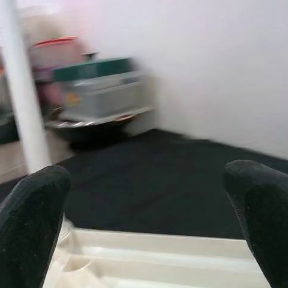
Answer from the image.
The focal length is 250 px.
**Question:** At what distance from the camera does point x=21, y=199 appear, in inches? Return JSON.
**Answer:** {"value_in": 2.6}

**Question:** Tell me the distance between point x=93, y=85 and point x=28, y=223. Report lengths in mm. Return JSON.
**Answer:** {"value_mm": 744}

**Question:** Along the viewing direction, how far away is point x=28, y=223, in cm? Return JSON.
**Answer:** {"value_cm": 6.5}

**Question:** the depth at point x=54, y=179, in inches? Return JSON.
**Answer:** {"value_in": 3.3}

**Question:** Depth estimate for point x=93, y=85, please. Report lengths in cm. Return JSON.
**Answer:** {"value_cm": 76.8}

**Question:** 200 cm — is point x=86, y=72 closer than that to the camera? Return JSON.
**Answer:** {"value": true}

